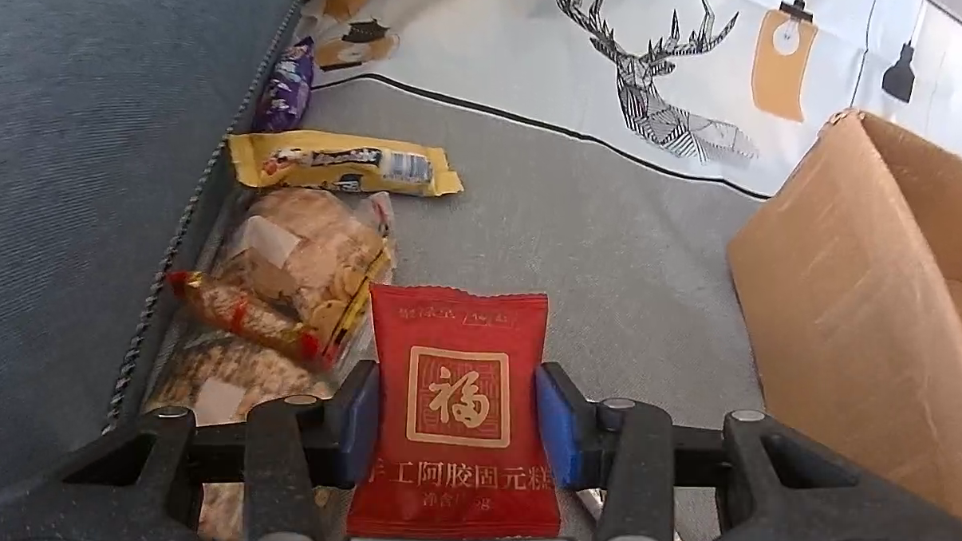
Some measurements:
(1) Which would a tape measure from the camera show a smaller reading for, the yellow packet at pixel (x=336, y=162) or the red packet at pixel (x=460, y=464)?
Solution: the red packet
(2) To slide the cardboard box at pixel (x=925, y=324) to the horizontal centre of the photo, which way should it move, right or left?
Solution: left
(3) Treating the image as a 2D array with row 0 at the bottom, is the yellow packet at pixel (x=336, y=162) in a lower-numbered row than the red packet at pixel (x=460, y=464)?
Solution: no
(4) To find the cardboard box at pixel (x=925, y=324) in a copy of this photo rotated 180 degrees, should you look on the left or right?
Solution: left
